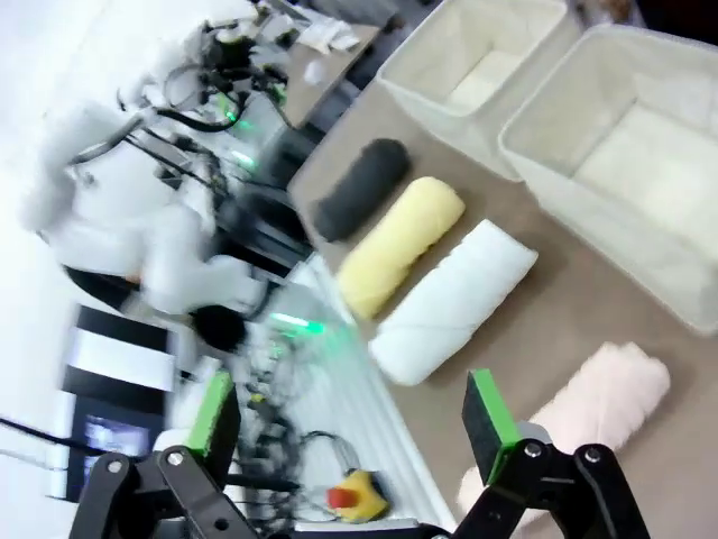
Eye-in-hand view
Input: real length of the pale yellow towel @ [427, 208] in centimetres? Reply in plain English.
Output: I'd guess 21.5 cm.
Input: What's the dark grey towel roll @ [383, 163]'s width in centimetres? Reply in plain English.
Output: Around 7.8 cm, I'd say.
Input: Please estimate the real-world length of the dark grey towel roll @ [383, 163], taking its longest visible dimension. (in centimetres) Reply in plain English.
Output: 21.1 cm.
